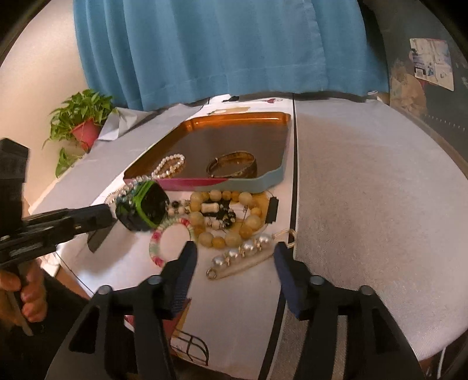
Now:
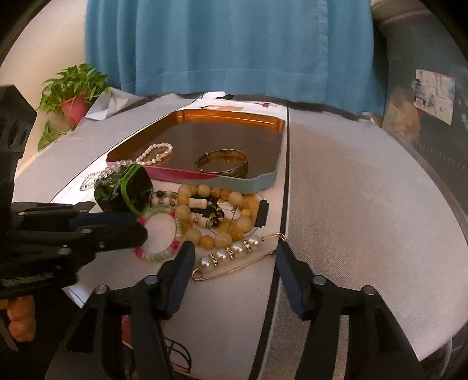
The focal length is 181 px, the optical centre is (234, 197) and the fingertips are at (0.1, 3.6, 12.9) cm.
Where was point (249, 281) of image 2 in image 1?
[262, 276]
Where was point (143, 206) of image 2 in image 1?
[161, 217]
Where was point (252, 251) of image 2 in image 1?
[263, 249]
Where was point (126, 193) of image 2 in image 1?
[141, 209]
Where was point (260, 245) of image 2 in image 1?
[270, 242]
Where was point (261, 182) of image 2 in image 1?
[268, 179]
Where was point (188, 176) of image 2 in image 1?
[200, 183]
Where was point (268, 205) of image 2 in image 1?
[278, 201]
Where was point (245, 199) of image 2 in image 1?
[254, 198]
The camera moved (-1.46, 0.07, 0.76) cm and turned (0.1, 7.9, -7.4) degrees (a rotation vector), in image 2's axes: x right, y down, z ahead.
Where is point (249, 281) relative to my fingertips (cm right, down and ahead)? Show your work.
Same point in image 1: (262, 276)
Lens distortion: small
Without the rotation = (262, 276) rotated by (-0.1, -7.9, 7.4) degrees = (227, 277)
Parallax in x = 227 - 249 = -22 px
Pixels from centre = 227 - 234 = -7 px
Depth = (focal length * move right - pixels from centre * move ahead) / parallax = (181 * (-1.46) - (-7) * 0.76) / (-22) = (-264.26 - (-5.32)) / (-22) = -258.94 / (-22) = 11.8 cm
Right of the camera ≈ 1.1 cm
Down from the camera ≈ 5.9 cm
Offset = (right, down, depth) - fingertips = (1.1, 5.9, 11.8) - (0.1, 3.6, 12.9) = (1.0, 2.3, -1.1) cm
Would closing now pinch that exact spot? no
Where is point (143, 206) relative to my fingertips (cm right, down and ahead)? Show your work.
Same point in image 1: (161, 217)
Lens distortion: too large to triangulate
Depth by eye ≈ 15.5 cm
Right of the camera ≈ -8.6 cm
Down from the camera ≈ 0.9 cm
Offset = (right, down, depth) - fingertips = (-8.6, 0.9, 15.5) - (0.1, 3.6, 12.9) = (-8.7, -2.7, 2.6) cm
Would closing now pinch that exact spot? no
